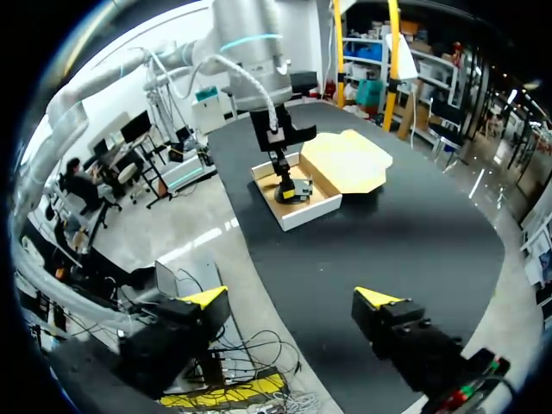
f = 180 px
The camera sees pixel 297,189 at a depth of 41.1 cm.
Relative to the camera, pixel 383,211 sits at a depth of 38.9 cm.
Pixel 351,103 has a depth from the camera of 236.1 cm.
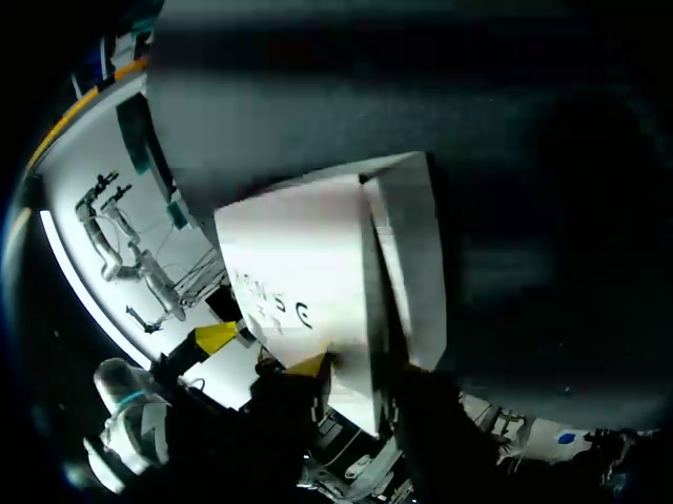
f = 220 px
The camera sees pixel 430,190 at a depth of 8.3 cm.
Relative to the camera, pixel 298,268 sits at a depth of 10.7 cm.
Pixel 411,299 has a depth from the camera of 8.5 cm.
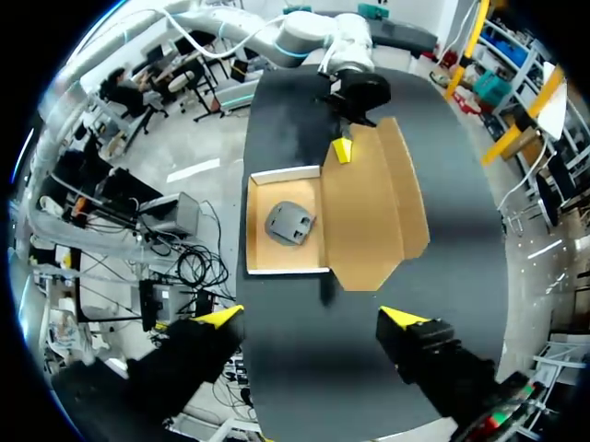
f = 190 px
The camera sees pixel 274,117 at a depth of 45.7 cm.
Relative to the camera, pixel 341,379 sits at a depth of 30.6 cm.
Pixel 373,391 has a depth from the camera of 29.3 cm.
